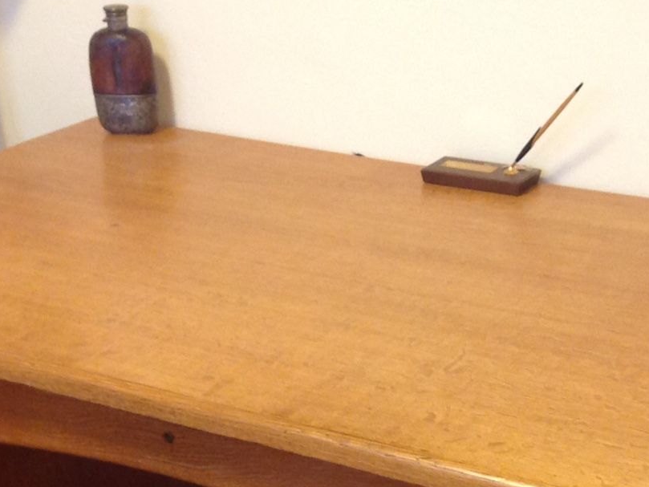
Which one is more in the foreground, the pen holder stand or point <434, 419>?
Point <434, 419> is closer to the camera.
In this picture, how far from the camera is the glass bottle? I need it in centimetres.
The depth is 325 centimeters.
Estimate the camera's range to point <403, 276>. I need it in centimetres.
Its depth is about 275 centimeters.
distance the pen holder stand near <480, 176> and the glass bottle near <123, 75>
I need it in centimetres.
That's roughly 61 centimeters.
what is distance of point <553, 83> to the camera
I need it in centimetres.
Estimated at 300 centimeters.
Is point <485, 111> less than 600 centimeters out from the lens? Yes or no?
yes
